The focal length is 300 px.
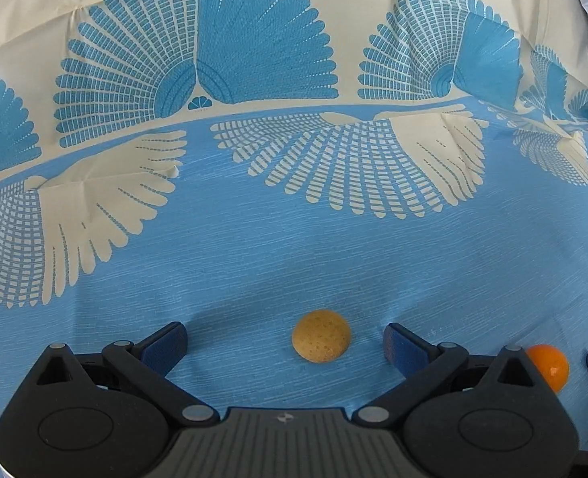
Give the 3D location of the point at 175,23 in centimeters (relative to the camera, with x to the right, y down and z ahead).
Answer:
(-9.8, -18.4, 19.0)

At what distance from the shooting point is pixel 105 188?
197 millimetres

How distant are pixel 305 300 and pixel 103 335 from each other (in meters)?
0.117

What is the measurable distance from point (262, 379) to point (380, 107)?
0.261 meters

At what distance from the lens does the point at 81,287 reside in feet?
0.502

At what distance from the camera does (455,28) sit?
24.7cm

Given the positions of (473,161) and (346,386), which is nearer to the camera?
(346,386)

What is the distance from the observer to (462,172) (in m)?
0.213

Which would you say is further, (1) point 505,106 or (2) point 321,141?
(1) point 505,106

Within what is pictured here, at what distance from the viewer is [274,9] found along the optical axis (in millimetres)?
209

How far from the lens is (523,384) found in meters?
0.065

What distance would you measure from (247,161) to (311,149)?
0.167 ft

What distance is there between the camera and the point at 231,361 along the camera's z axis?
0.444 ft

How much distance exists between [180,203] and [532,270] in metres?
0.258

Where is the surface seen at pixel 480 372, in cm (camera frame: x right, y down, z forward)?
(6.3, 4.4, 7.8)

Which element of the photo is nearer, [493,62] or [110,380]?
[110,380]

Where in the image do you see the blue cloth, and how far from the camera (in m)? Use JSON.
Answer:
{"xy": [296, 246], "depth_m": 0.177}

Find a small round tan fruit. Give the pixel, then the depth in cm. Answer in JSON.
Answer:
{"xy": [321, 335], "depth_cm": 12.6}

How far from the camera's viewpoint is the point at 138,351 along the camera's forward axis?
3.55 inches
